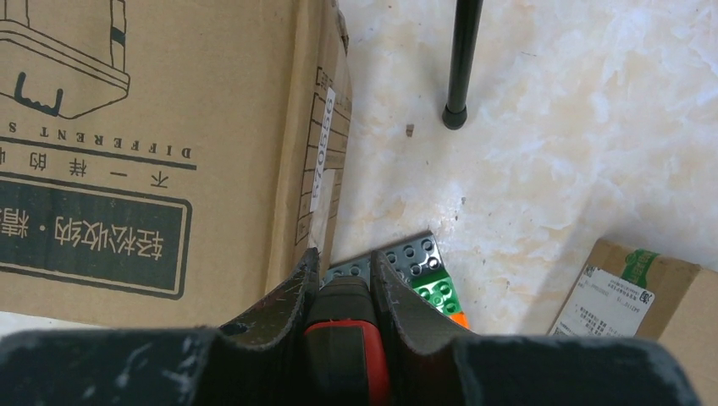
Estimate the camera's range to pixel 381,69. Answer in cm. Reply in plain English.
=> It's 29.7 centimeters away.
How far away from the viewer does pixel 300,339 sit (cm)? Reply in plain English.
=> That's 6.3 centimeters.
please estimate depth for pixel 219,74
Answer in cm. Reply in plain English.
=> Close to 15.9 centimeters.
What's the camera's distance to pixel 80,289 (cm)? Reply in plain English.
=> 17.3 centimeters.
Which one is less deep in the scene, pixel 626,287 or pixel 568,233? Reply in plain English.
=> It looks like pixel 626,287 is nearer.
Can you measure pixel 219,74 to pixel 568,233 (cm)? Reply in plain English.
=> They're about 29.6 centimeters apart.
